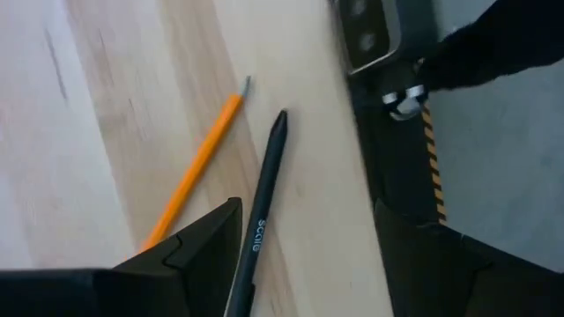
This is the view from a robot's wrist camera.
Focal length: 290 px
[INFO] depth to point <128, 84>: 14.6 centimeters
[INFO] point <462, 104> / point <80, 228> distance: 24.7 centimeters
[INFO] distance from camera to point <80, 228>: 14.5 centimeters
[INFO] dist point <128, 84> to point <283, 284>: 14.0 centimeters
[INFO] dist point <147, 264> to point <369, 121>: 14.5 centimeters
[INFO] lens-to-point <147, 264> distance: 5.8 centimeters
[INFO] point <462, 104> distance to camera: 19.9 centimeters
